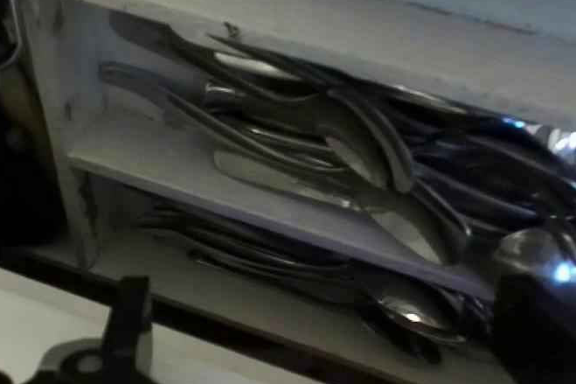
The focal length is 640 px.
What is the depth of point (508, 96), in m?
0.186
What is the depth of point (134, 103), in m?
0.283
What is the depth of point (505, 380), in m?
0.296
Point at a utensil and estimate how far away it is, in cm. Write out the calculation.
Position in the image: (396, 210)
Endpoints: (250, 157), (458, 244)
Size in pixels = √((458 − 250)² + (244 − 157)²) = 225 px
Actual size ≈ 8.6 cm
Depth = focal length × actual size ÷ size in pixels = 640 × 8.6 ÷ 225 = 24.5 cm
